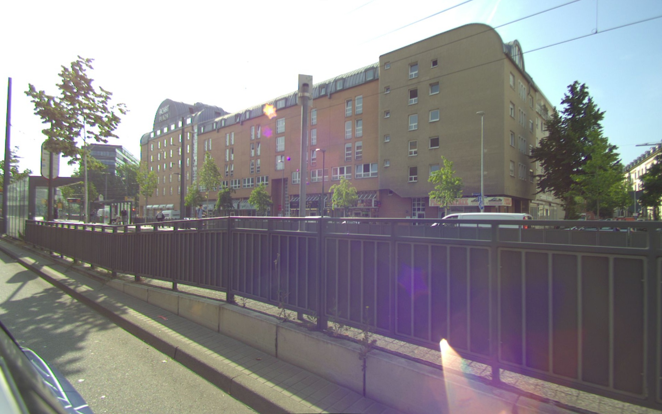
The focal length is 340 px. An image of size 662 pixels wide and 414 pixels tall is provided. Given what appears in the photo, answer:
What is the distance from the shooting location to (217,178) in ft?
85.5

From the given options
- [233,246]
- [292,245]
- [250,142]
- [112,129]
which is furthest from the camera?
[250,142]

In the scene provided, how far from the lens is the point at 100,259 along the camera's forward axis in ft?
23.2

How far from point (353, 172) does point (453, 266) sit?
107 ft

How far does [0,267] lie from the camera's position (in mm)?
9579

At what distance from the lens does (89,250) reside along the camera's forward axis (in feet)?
25.0

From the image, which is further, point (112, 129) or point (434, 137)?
point (434, 137)

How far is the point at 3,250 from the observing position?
1334cm

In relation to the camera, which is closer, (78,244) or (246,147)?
(78,244)

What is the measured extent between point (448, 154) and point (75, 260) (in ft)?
104

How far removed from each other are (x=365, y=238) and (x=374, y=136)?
2629cm

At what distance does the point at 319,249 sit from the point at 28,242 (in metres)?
11.0

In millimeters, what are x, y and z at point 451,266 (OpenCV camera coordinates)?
(3849, 1801, 10578)

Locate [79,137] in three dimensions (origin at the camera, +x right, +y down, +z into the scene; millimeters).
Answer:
(-7319, -1971, 10239)

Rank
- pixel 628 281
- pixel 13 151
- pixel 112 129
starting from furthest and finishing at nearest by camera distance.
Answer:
pixel 13 151 → pixel 112 129 → pixel 628 281

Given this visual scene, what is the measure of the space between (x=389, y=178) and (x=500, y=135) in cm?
1180

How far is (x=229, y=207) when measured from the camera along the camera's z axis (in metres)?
51.5

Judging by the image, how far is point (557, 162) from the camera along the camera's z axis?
3306cm

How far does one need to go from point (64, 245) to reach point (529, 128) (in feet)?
143

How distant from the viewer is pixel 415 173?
128 ft

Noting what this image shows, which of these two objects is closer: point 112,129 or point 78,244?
point 78,244

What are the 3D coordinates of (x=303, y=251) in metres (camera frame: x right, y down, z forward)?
(-0.96, 1.91, 14.78)

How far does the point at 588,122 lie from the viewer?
30.8 meters
